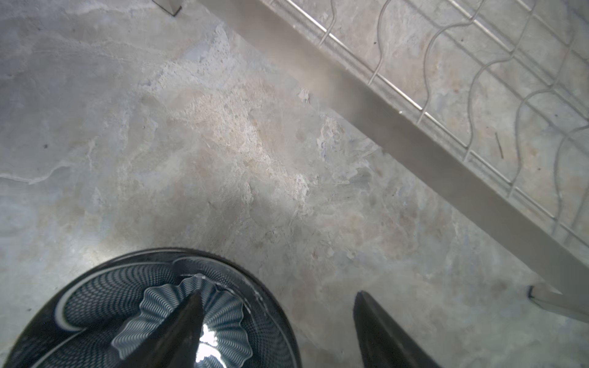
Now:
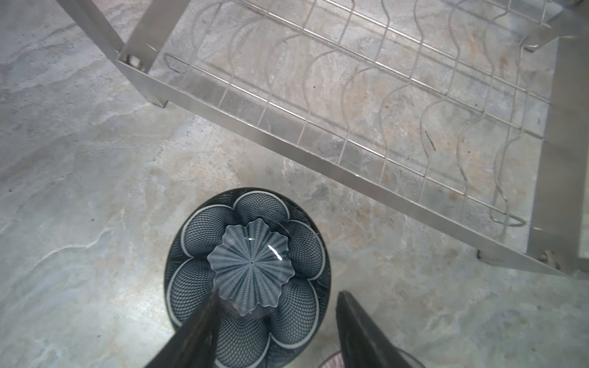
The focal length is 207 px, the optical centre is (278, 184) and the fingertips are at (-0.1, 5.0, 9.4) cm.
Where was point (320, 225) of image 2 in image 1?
[353, 220]
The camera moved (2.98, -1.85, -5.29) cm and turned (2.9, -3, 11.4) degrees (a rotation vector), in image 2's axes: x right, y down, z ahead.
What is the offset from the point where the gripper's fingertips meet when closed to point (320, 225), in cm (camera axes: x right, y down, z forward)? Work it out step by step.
Match in image 1: (353, 220)
Lens distortion: small
With the camera's turn undone = (353, 220) rotated by (-2.9, 3, -11.4) degrees = (373, 215)
Shift in x = 373 - 320 = 53 px
Pixels from centre = 373 - 278 = 95 px
Depth = (focal length * move right - pixels from centre * move ahead) / shift = (207 * 2.98 - 95 * (-5.29)) / 53 = (616.86 - (-502.55)) / 53 = 1119.41 / 53 = 21.1 cm
Right of the camera ~ 4.3 cm
Down from the camera ~ 4.0 cm
Offset = (right, down, depth) - fingertips = (4.3, 4.0, 21.1) - (-0.1, 5.0, 9.4) = (4.4, -1.0, 11.7) cm
Between the fingers? no
